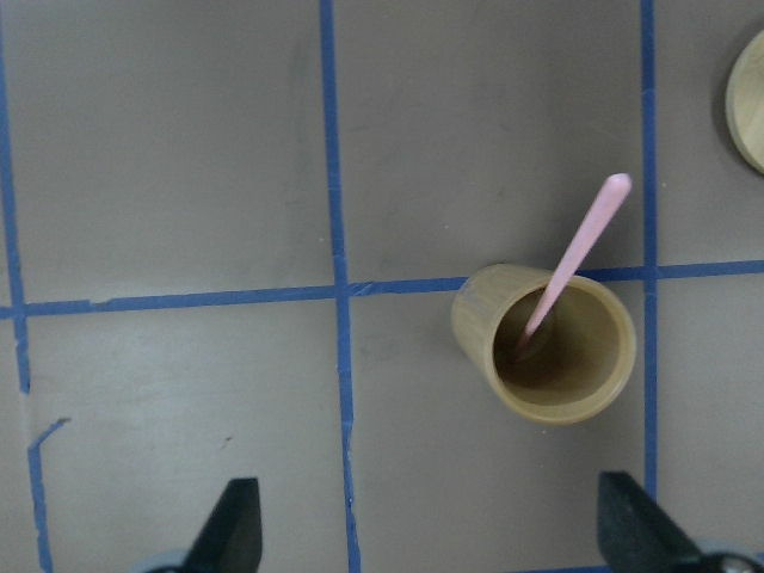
Pushing the pale-pink chopstick at (x=616, y=185) to the cup at (x=574, y=367) moves it, in depth from the camera, farther
In the image, the sideways direction away from the pale-pink chopstick at (x=616, y=185) for the gripper is left.
The correct sideways move for the gripper to line up with the cup at (x=574, y=367) is to the right.
The answer for where the pale-pink chopstick at (x=616, y=185) is vertically in the image relative to the cup at (x=574, y=367) is up.
